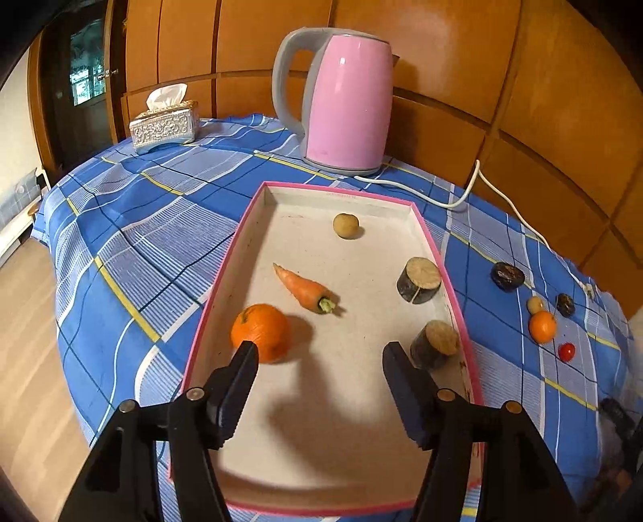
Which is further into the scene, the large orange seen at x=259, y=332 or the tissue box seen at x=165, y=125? the tissue box
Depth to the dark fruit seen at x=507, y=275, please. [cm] 23.5 cm
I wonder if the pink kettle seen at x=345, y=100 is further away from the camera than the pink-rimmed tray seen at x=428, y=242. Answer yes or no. yes
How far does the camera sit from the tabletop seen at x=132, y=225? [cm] 23.9 cm
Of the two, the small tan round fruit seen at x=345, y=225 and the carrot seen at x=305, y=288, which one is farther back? the small tan round fruit
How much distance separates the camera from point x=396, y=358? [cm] 9.8 cm
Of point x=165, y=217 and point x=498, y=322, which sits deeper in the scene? point x=165, y=217
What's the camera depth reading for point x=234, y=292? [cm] 19.1 cm
